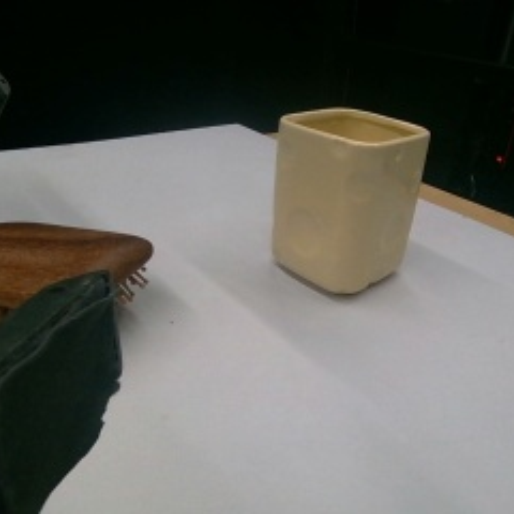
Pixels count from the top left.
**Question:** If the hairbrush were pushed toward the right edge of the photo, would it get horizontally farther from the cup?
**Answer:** no

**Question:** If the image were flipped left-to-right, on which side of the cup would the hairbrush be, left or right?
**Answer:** right

